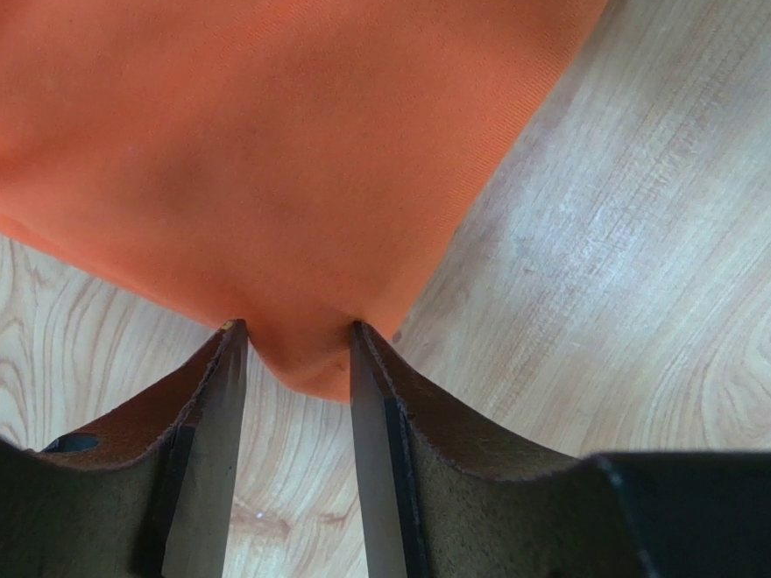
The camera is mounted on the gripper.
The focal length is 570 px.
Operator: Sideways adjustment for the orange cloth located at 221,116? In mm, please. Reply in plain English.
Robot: To be in line with the orange cloth located at 221,116, the fingertips should slide 20 mm left.
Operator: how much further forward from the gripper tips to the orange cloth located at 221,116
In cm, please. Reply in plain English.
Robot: Looking down the gripper's axis, the fingertips are behind the orange cloth located at 221,116 by 4.2 cm.
